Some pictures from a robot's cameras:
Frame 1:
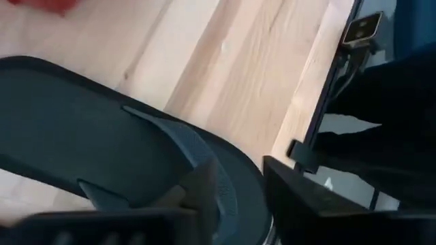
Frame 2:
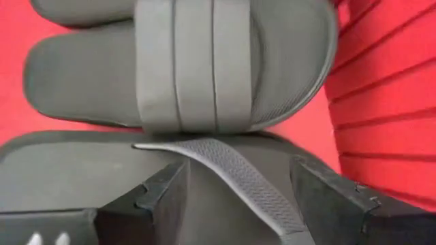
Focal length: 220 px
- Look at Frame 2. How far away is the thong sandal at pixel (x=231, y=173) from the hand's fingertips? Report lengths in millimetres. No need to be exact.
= 31
